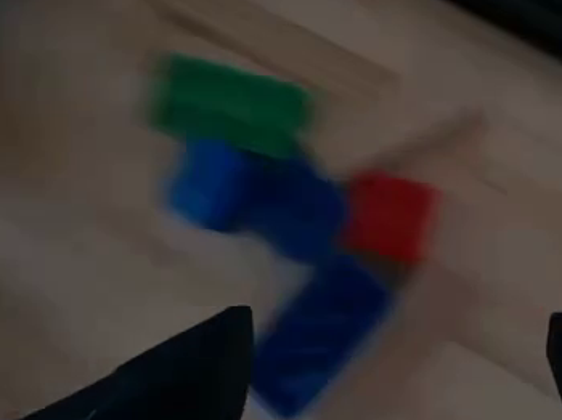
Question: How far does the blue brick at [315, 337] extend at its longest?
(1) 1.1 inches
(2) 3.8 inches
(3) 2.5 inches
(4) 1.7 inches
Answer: 3

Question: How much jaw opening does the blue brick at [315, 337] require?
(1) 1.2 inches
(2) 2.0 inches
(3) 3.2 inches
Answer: 1

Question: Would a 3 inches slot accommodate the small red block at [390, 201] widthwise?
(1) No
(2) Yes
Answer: 2

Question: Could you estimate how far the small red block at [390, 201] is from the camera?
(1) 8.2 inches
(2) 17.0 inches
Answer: 1

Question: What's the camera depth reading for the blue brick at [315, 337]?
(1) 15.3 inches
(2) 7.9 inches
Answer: 2

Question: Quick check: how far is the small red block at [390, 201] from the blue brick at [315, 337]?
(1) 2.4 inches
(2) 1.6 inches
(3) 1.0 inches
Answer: 1

